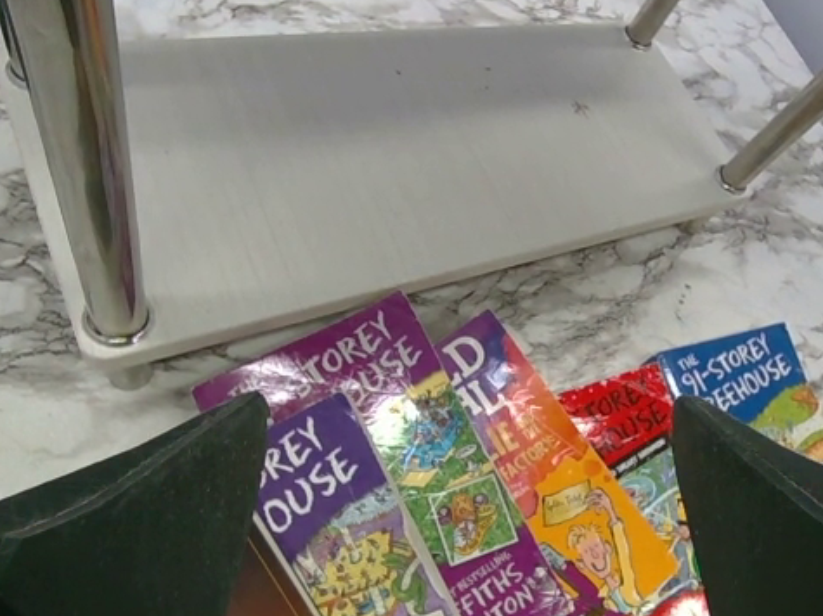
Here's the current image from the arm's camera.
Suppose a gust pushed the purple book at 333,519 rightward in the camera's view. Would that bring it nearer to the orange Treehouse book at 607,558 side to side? Yes.
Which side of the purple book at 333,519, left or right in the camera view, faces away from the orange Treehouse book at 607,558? Left.
